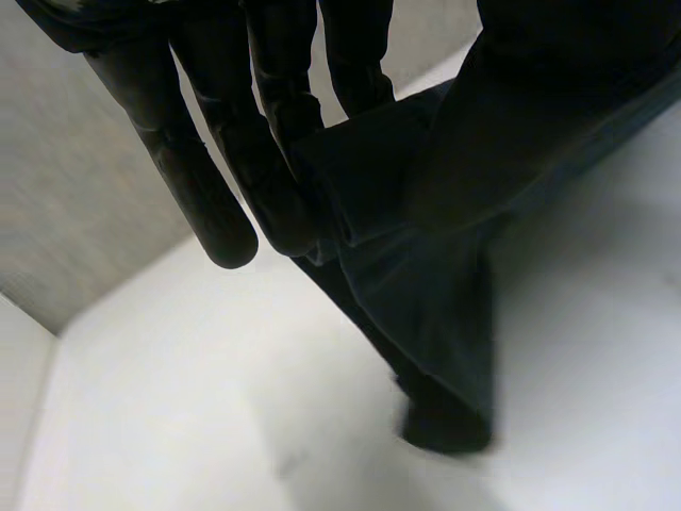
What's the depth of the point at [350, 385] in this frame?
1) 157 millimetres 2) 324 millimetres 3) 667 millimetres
2)
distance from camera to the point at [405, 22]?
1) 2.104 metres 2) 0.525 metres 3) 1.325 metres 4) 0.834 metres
4)
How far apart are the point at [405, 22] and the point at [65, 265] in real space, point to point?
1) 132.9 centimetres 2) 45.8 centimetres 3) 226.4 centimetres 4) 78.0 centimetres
4)
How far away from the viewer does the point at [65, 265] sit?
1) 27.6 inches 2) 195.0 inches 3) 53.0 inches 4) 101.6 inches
1)
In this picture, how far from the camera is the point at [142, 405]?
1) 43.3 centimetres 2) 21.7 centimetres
1)
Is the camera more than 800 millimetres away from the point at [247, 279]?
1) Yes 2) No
2)
